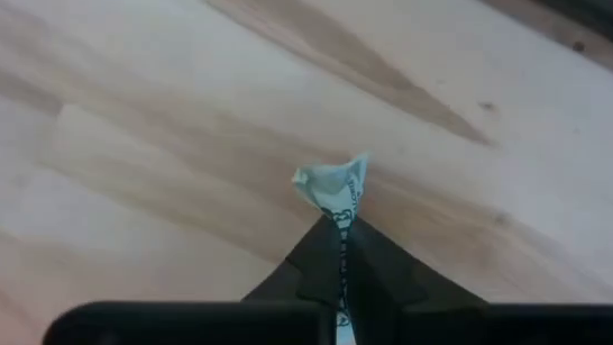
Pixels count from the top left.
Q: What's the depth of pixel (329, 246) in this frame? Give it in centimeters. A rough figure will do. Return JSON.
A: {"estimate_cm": 8}
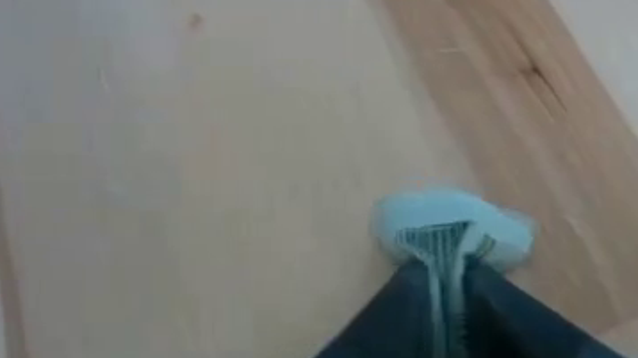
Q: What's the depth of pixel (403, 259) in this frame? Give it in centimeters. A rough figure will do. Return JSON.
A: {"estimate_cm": 10}
